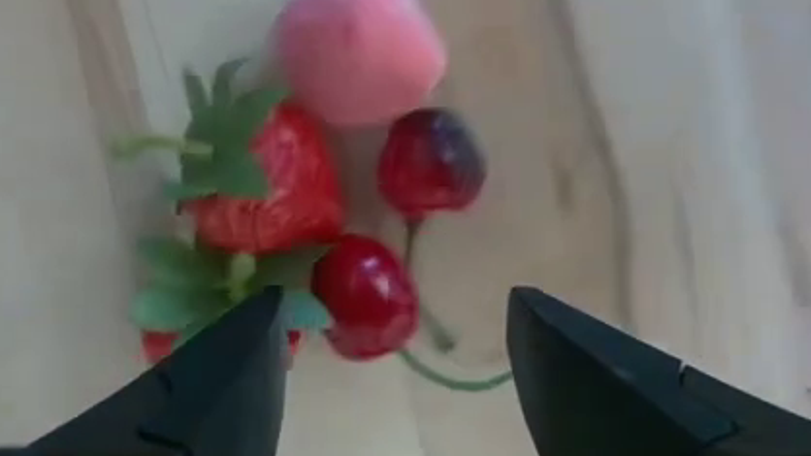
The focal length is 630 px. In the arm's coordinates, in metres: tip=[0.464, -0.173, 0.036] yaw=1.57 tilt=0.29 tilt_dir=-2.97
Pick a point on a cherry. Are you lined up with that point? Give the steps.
Cherry: pixel (363, 288)
Where the gripper would land: (411, 289)
Gap right in the image ~ -0.010 m
Gap up in the image ~ 0.001 m
Image right, in the arm's axes = (cos(yaw), sin(yaw)) = (cos(1.57), sin(1.57)) = (0.001, 1.000)
Image up, in the arm's axes = (-sin(yaw), cos(yaw)) = (-1.000, 0.001)
Move = gap right * image right + gap up * image up = -0.010 * (0.001, 1.000) + 0.001 * (-1.000, 0.001) = (-0.001, -0.010) m
Goal = tip + move = (0.464, -0.173) + (-0.001, -0.010) = (0.463, -0.183) m
Distance to move = sqrt((-0.001)**2 + (-0.010)**2) = 0.010 m
Lined up (within 0.02 m)? 0.010 < 0.02, so yes
